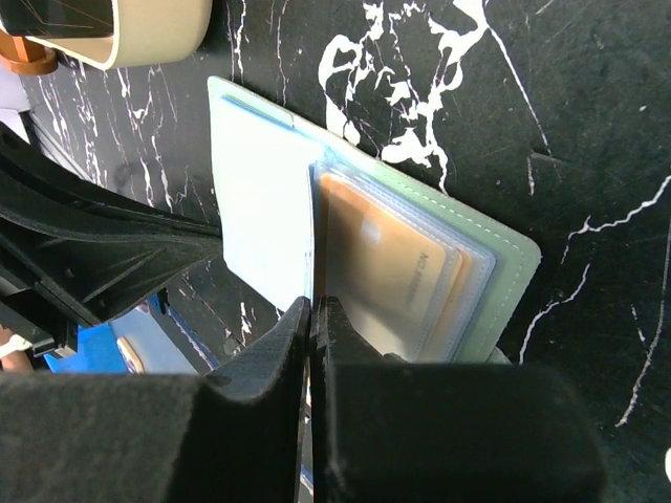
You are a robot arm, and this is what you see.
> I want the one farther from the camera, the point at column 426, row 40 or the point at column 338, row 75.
The point at column 338, row 75
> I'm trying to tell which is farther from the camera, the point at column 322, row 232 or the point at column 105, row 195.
The point at column 105, row 195
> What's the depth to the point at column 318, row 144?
About 5.9 inches
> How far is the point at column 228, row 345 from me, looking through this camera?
About 12.8 inches
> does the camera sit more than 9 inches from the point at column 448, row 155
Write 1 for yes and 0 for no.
0
